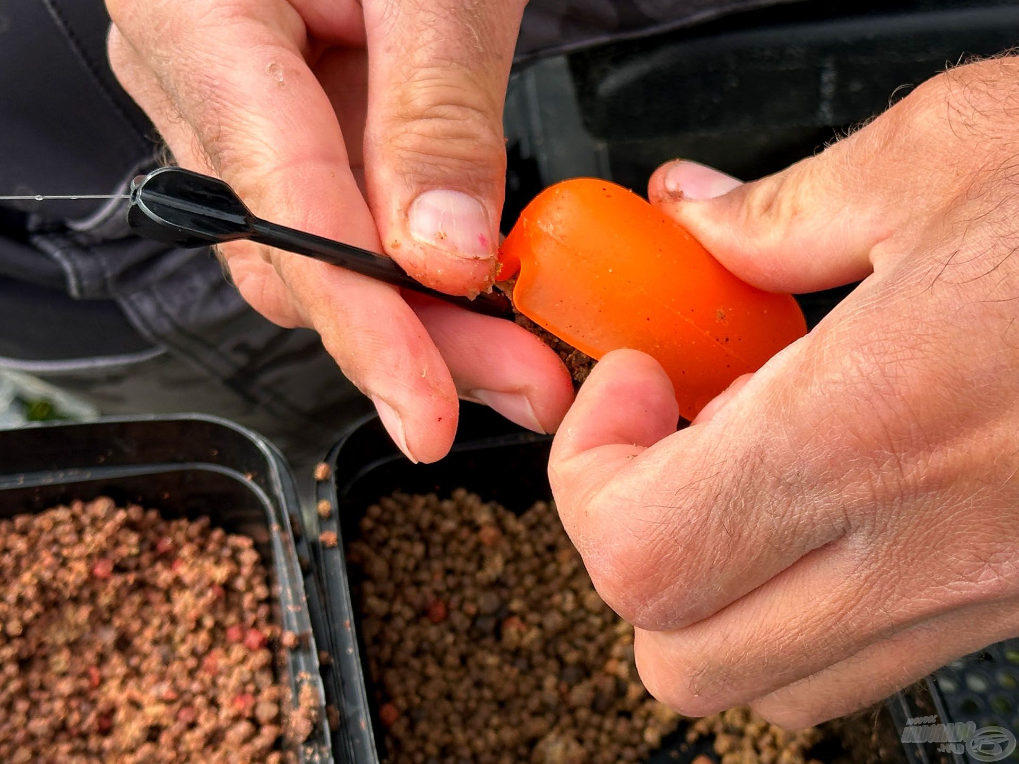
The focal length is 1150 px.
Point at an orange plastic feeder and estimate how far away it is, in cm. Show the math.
Position in the image: (642, 288)
Endpoints: (517, 224), (770, 356)
Size in pixels = sqrt((770 - 517)**2 + (356 - 224)**2) = 285 px
Actual size ~ 5.0 cm
Distance = focal length * actual size / size in pixels = 1150 * 5.0 / 285 = 20.2 cm
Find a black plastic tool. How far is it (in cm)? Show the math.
Position in the image: (231, 219)
Endpoints: (130, 191), (509, 311)
Size in pixels = sqrt((509 - 130)**2 + (311 - 191)**2) = 398 px
Actual size ~ 5.9 cm
Distance = focal length * actual size / size in pixels = 1150 * 5.9 / 398 = 17.0 cm
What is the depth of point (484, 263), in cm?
20.0
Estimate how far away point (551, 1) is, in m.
0.271
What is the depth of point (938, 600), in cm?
16.3
